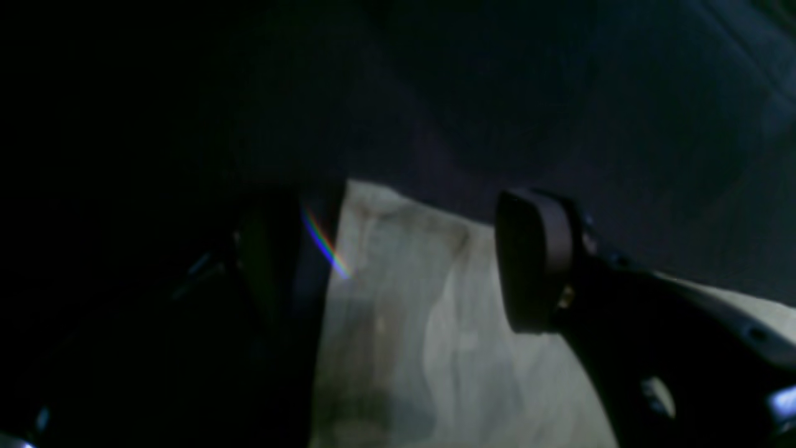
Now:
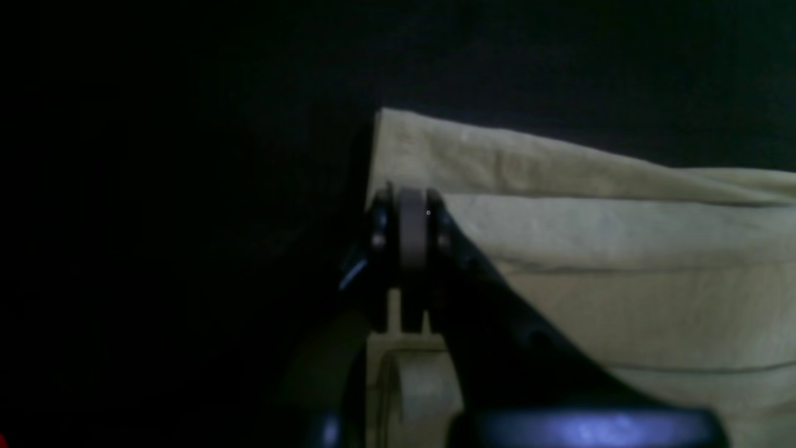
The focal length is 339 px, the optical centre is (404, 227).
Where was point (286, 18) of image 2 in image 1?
[267, 196]
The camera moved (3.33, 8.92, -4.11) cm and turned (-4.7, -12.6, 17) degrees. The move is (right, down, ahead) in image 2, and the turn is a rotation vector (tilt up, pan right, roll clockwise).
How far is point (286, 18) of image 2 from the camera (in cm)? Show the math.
In image 1: (267, 196)
Lens distortion: small
Corrected for the turn = (267, 196) rotated by (4.7, 12.6, -17) degrees = (340, 199)
Shift in y = 199 - 18 = 181 px
Pixels from centre = 199 - 227 = -28 px
Depth = (focal length × move down - pixels from centre × move ahead) / shift = (339 × 8.92 - (-28) × (-4.11)) / 181 = (3023.88 - 115.08) / 181 = 2908.8 / 181 = 16.1 cm
